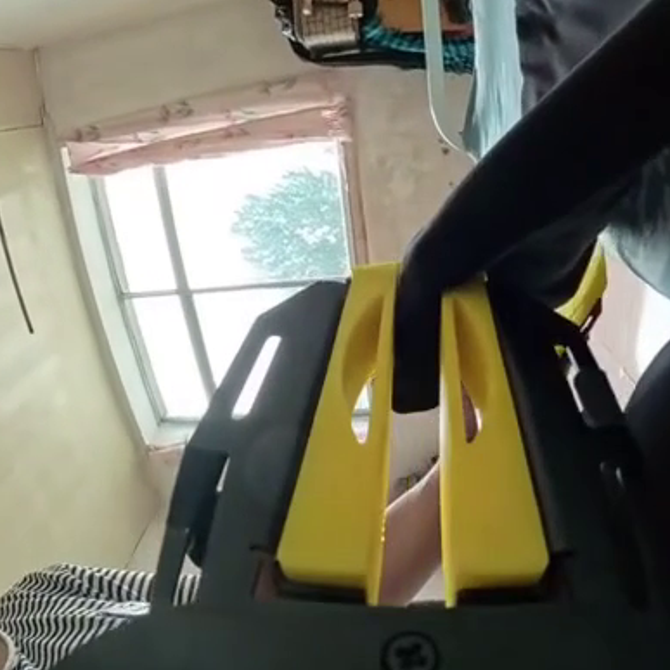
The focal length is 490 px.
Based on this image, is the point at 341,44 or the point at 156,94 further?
the point at 156,94

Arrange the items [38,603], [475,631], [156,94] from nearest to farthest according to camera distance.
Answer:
[475,631] < [38,603] < [156,94]

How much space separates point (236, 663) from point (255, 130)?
389.5 cm

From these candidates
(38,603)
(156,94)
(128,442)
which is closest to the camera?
(38,603)

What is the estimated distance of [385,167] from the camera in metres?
3.624

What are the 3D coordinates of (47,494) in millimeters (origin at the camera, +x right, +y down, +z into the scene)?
(-2543, 1410, 3845)

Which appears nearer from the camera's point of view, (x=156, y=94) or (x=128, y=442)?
(x=156, y=94)

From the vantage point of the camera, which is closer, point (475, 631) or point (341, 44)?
point (475, 631)

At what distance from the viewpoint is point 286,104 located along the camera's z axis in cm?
340.7

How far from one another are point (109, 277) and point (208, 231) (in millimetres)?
1248

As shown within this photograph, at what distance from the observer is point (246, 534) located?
0.224 ft

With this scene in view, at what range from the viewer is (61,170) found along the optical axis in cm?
394.2

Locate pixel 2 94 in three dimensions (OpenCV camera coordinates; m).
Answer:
(-2.830, -1.855, 3.253)

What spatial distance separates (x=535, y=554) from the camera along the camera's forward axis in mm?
61

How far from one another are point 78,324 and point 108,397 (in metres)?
0.823

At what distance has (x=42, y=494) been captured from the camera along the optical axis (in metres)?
3.782

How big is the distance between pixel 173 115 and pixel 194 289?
66.18 inches

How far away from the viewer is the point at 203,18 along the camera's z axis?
321.0cm

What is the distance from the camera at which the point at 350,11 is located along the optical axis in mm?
2269

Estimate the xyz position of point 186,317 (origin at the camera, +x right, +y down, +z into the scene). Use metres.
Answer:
(-1.491, -0.155, 4.804)

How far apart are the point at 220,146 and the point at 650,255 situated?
3754mm

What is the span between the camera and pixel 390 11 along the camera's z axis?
233.6cm

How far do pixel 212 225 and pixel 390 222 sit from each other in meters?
1.619
